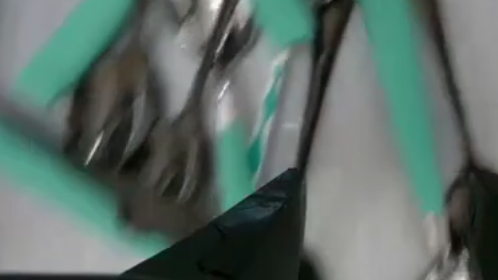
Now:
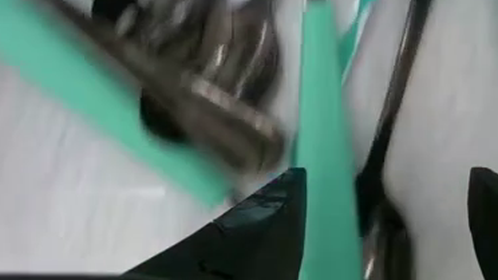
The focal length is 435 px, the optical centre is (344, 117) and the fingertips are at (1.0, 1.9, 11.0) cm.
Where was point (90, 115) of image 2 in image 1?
[82, 216]
